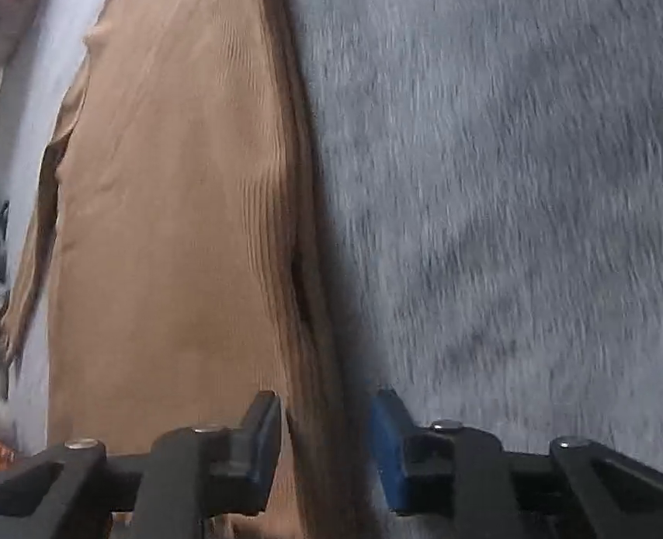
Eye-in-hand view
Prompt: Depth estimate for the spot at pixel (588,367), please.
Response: About 4.3 inches from the camera.

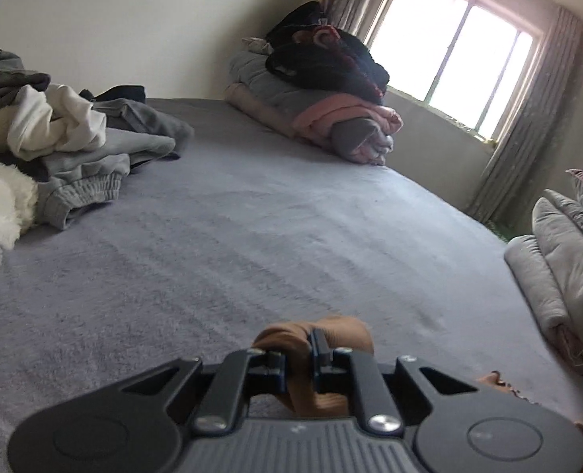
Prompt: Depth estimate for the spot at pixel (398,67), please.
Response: About 84.6 inches from the camera.

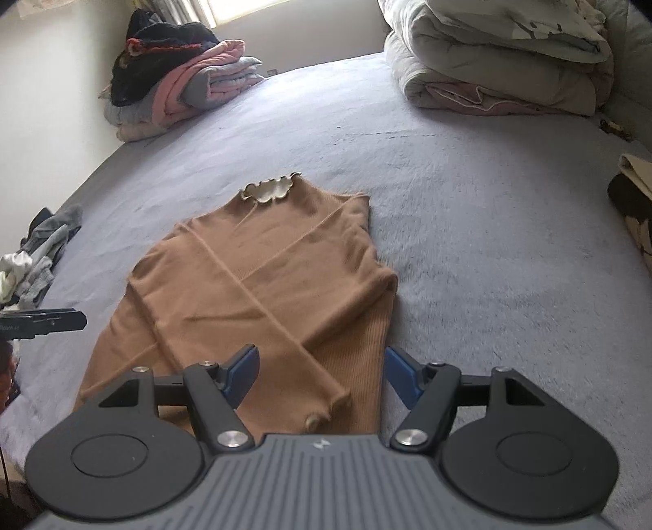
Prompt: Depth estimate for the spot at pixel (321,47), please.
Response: About 71.5 inches from the camera.

